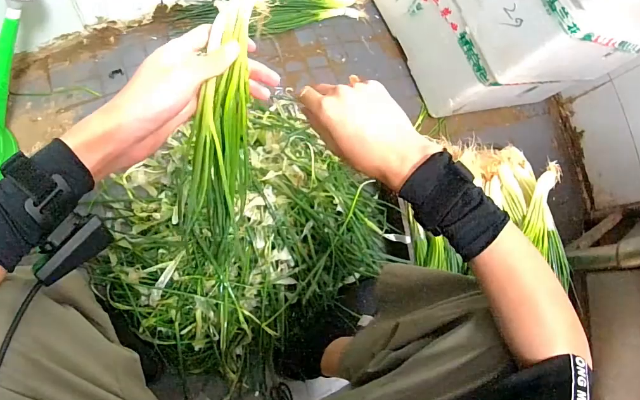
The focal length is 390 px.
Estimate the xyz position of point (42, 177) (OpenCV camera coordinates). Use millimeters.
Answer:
(-179, -19, 207)

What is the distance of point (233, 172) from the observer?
1.287 feet

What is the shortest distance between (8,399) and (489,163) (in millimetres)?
820

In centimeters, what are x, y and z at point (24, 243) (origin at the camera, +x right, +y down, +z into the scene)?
(-19.3, 2.6, 20.1)

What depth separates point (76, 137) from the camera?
22.6 centimetres

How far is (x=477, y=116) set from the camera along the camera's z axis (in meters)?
1.082

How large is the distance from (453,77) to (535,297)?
69.6 centimetres

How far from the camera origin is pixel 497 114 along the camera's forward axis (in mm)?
1114

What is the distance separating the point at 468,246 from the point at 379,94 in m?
0.156

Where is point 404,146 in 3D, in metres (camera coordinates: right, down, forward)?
(0.078, -0.048, 0.342)

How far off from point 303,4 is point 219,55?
704 millimetres

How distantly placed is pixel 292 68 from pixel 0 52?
64.7 centimetres

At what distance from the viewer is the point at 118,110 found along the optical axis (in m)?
0.242

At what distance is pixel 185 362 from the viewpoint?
0.679 metres

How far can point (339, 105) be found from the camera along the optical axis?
1.133 ft

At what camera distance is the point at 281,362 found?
74.5cm

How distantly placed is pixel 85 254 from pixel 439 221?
291 millimetres

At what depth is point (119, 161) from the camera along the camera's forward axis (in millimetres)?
260
